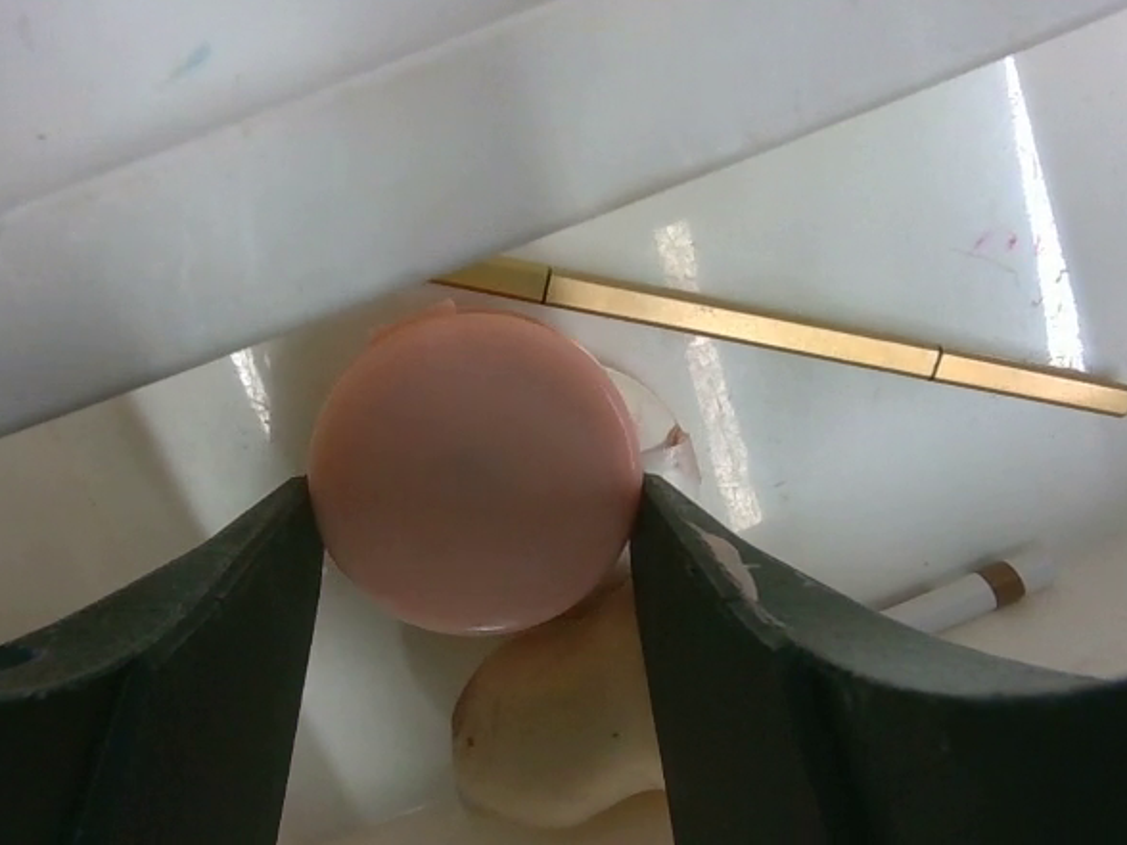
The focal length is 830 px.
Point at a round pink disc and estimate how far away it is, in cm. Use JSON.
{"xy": [474, 462], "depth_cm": 12.9}
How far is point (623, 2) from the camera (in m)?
0.059
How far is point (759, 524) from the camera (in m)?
0.163
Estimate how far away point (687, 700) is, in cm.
10.6
